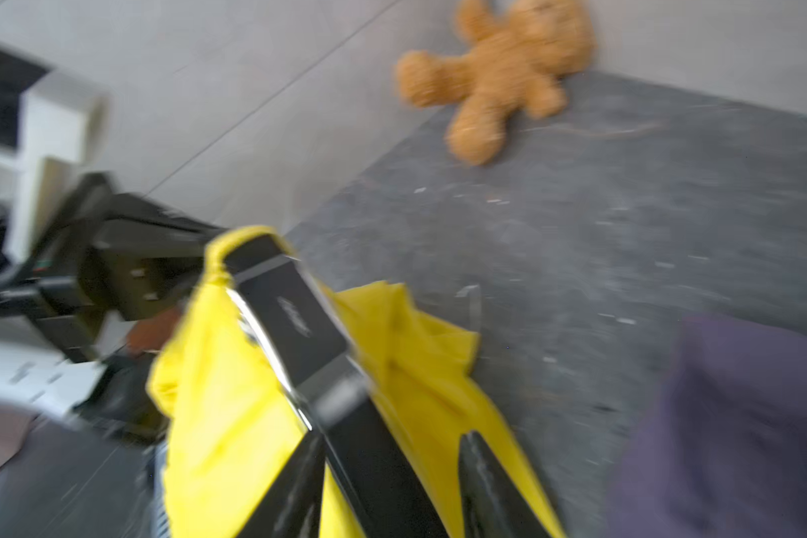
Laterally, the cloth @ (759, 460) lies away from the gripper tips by 24cm right.
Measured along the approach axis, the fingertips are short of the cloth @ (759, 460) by 8cm.
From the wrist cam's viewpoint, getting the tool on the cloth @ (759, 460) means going down.
